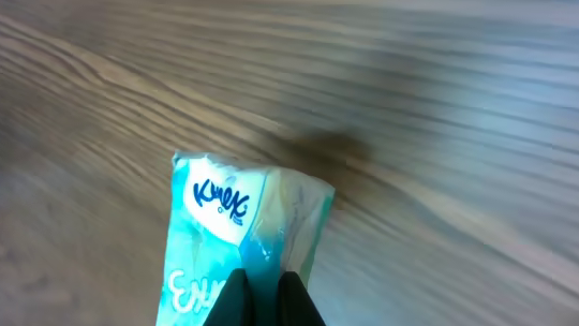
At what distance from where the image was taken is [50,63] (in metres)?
0.216

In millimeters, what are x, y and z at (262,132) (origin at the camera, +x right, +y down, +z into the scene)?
(-14, -15, 175)

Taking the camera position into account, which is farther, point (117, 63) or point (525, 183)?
point (117, 63)

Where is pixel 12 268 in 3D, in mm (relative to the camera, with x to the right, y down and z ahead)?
(-208, 79, 250)

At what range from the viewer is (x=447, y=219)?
0.498 ft

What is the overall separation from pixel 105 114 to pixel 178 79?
0.186ft

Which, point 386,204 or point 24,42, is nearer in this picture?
point 386,204

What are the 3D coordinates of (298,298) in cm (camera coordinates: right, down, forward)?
(0.2, 2.9, 7.5)

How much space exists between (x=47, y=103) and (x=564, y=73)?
0.908ft

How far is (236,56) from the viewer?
175 millimetres

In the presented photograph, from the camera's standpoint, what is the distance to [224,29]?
175 millimetres

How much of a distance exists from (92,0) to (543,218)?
0.255 metres

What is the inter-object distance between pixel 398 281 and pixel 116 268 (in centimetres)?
16.9

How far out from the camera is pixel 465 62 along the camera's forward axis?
144mm

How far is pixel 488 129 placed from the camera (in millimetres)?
144

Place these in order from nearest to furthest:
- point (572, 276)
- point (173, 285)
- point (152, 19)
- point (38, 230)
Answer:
point (173, 285) < point (572, 276) < point (152, 19) < point (38, 230)

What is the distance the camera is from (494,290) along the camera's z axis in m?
0.149

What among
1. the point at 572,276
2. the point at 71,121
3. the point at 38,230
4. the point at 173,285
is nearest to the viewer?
the point at 173,285

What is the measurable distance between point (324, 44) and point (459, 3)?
0.057m

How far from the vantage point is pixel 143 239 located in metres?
0.206

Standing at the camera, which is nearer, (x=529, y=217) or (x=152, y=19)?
(x=529, y=217)

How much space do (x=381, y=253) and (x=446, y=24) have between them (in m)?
0.103

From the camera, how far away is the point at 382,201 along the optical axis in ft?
0.523
